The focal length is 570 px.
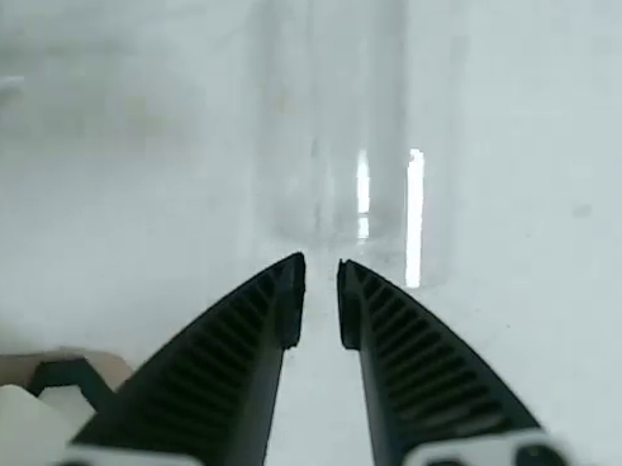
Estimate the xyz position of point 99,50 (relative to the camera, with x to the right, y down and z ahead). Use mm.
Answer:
(-58, -51, 164)

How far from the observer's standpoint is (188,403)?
0.093m

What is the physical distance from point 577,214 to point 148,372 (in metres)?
0.170

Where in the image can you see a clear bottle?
[373, 91]

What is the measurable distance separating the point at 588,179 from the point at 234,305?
0.493 feet

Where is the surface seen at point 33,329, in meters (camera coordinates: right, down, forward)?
(-0.085, 0.030, 0.186)

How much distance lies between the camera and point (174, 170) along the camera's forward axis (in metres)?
0.178

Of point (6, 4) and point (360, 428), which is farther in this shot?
point (360, 428)

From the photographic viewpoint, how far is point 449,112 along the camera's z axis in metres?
0.187

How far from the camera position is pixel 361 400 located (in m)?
0.215

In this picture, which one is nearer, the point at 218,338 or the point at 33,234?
the point at 218,338

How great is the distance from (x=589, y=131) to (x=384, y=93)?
79 mm

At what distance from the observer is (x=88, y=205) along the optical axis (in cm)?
17.7

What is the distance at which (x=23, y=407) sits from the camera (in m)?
0.171

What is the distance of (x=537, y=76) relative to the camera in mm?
189

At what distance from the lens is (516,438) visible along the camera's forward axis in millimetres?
81

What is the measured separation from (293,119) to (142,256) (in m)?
0.064

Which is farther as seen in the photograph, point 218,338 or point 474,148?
point 474,148
